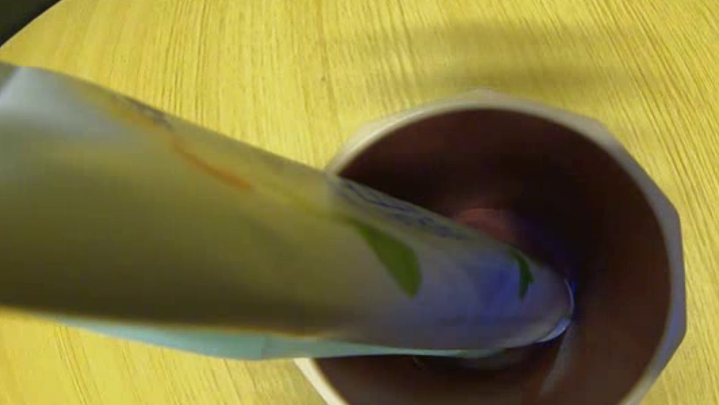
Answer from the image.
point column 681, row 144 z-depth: 0.16 meters
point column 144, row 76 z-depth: 0.24 meters
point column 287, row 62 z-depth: 0.22 meters
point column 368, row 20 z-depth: 0.21 meters
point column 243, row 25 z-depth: 0.23 meters
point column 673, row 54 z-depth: 0.17 meters
